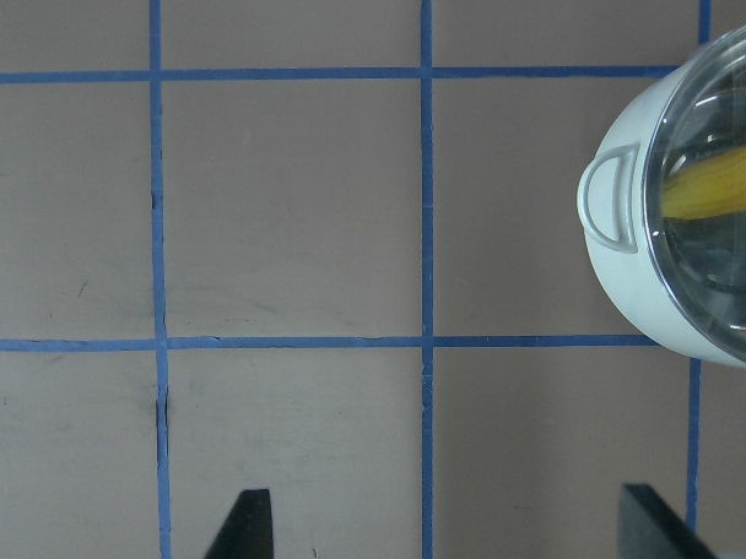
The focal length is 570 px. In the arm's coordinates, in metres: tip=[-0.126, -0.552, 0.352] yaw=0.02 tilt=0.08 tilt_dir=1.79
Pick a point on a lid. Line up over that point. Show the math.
Lid: pixel (715, 158)
Going straight down, the gripper lands at: (416, 348)
Gap right in the image ~ 0.224 m
Gap up in the image ~ 0.152 m
Image right, in the arm's axes = (cos(yaw), sin(yaw)) = (cos(0.02), sin(0.02)) = (1.000, 0.020)
Image up, in the arm's axes = (-sin(yaw), cos(yaw)) = (-0.020, 1.000)
Move = gap right * image right + gap up * image up = 0.224 * (1.000, 0.020) + 0.152 * (-0.020, 1.000) = (0.221, 0.156) m
Goal = tip + move = (-0.126, -0.552) + (0.221, 0.156) = (0.095, -0.396) m
Distance to move = sqrt(0.221**2 + 0.156**2) = 0.271 m
Lined up already (within 0.02 m)? 0.271 >= 0.02, so no
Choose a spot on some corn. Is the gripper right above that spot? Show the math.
Corn: pixel (738, 180)
Going straight down, the gripper lands at: (416, 348)
Gap right in the image ~ 0.234 m
Gap up in the image ~ 0.132 m
Image right, in the arm's axes = (cos(yaw), sin(yaw)) = (cos(0.02), sin(0.02)) = (1.000, 0.020)
Image up, in the arm's axes = (-sin(yaw), cos(yaw)) = (-0.020, 1.000)
Move = gap right * image right + gap up * image up = 0.234 * (1.000, 0.020) + 0.132 * (-0.020, 1.000) = (0.231, 0.137) m
Goal = tip + move = (-0.126, -0.552) + (0.231, 0.137) = (0.105, -0.415) m
Distance to move = sqrt(0.231**2 + 0.137**2) = 0.269 m
Lined up (within 0.02 m)? 0.269 >= 0.02, so no
